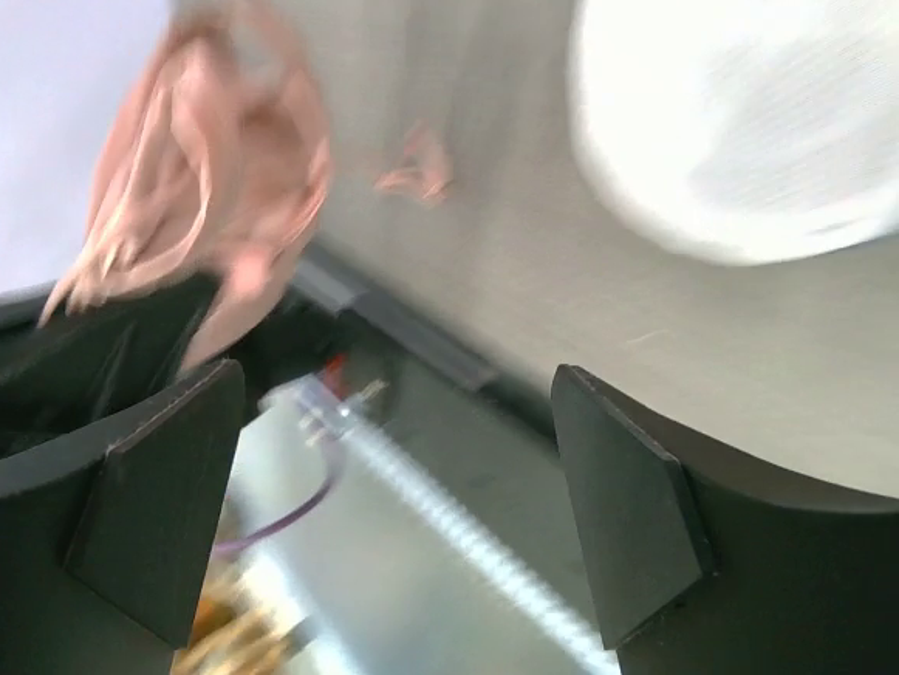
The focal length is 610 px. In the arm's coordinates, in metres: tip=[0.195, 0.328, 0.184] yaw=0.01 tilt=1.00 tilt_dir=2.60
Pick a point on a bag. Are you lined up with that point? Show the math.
Bag: pixel (735, 62)
Going straight down, the gripper lands at: (709, 256)
Error right in the image ≈ -0.012 m, after correcting for the viewing angle (in raw pixels, the point is right of the landing spot)
Error up in the image ≈ 0.069 m
Image right, in the arm's axes = (cos(yaw), sin(yaw)) = (cos(0.01), sin(0.01)) = (1.000, 0.010)
Image up, in the arm's axes = (-sin(yaw), cos(yaw)) = (-0.010, 1.000)
Move = error right × image right + error up × image up = -0.012 × (1.000, 0.010) + 0.069 × (-0.010, 1.000) = (-0.013, 0.069) m
Goal = tip + move = (0.195, 0.328) + (-0.013, 0.069) = (0.182, 0.397) m
Distance to move = √((-0.013)² + 0.069²) = 0.070 m
Lined up (within 0.02 m)? 0.070 ≥ 0.02, so no
